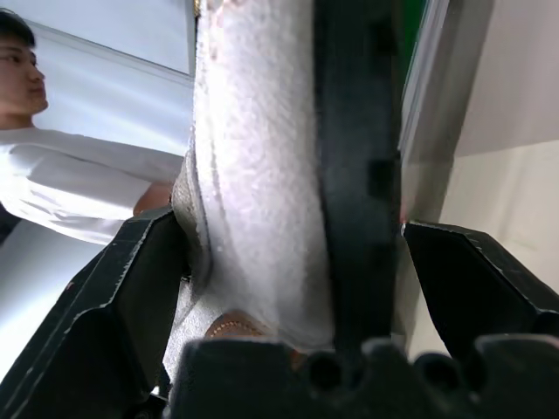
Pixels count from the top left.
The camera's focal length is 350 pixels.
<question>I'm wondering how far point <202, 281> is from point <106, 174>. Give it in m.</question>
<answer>Roughly 0.824m in a straight line.</answer>
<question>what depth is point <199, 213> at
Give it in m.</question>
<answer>It's about 0.075m away.</answer>
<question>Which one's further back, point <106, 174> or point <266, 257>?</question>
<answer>Point <106, 174> is further away.</answer>
